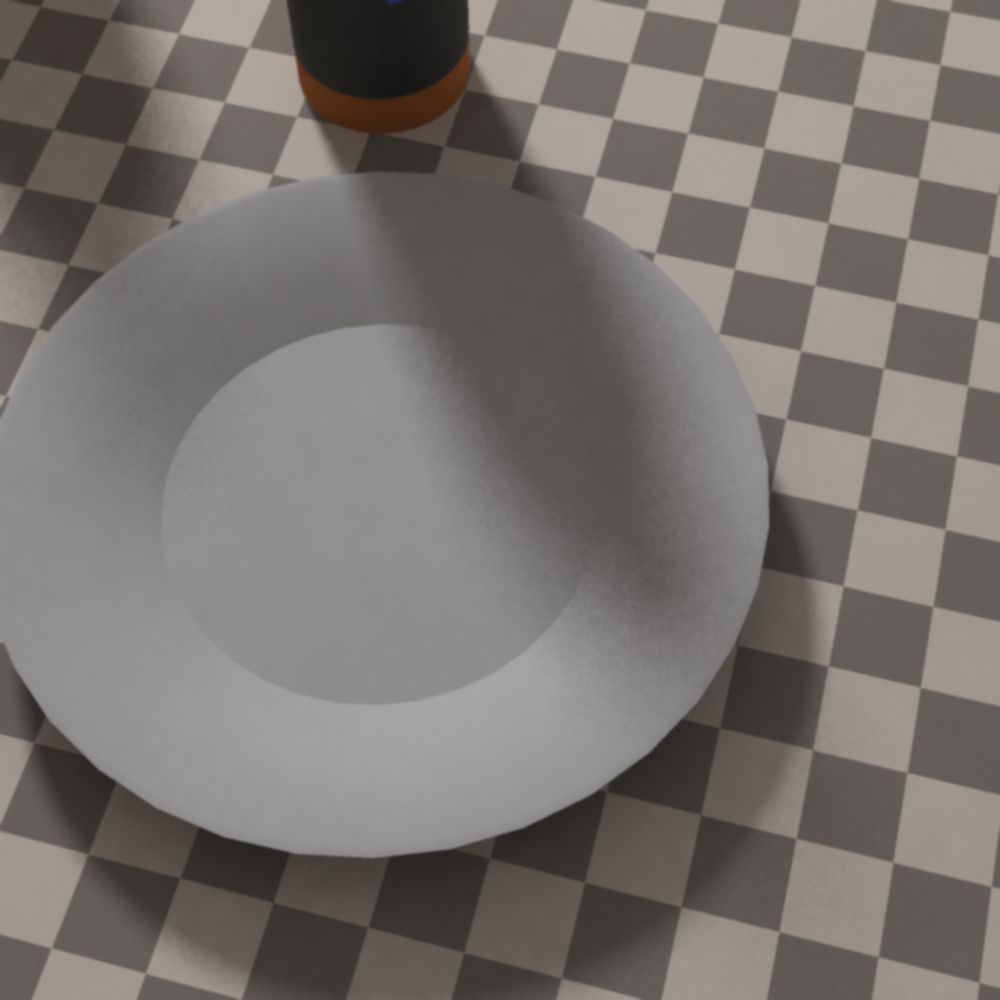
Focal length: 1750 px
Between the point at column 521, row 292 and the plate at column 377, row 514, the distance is 7.6 centimetres.
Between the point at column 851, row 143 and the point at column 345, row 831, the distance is 25.9 centimetres.
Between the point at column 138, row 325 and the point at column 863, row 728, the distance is 21.8 centimetres.
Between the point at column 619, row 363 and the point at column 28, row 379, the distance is 15.6 centimetres.
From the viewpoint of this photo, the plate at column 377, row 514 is 45.3 centimetres away.
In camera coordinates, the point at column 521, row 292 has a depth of 48.0 centimetres.
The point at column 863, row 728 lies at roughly 42.7 centimetres from the camera.
